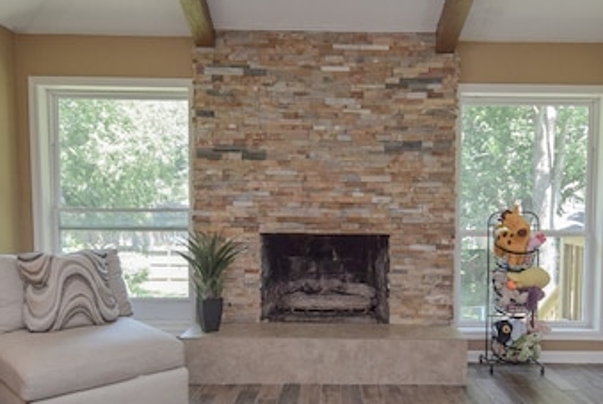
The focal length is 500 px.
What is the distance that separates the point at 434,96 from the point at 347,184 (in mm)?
968

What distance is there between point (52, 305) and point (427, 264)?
2.64 meters

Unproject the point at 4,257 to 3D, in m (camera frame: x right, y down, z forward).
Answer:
(-1.77, 0.34, 3.13)

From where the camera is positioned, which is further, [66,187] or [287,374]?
[66,187]

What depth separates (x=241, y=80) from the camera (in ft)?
13.2

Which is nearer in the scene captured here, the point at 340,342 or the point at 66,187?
the point at 340,342

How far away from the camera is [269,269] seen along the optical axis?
13.9 ft

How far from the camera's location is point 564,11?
3.65 meters

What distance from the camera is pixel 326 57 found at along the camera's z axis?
3981 millimetres

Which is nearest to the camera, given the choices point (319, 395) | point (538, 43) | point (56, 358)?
point (56, 358)

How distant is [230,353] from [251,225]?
39.7 inches

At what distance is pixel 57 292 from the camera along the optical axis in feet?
9.95

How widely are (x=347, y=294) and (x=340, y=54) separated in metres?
1.98

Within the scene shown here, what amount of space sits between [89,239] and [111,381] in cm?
190

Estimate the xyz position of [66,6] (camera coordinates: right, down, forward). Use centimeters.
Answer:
(-169, -141, 386)

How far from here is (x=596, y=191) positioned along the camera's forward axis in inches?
158

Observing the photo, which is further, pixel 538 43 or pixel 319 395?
pixel 538 43

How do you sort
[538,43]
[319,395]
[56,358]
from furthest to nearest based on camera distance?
1. [538,43]
2. [319,395]
3. [56,358]

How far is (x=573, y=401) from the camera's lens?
10.3 ft

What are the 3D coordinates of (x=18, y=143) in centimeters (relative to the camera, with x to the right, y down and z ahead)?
(-221, -45, 415)

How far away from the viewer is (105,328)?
2997 millimetres

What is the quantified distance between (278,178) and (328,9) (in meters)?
1.31

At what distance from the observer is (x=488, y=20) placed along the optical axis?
12.5ft
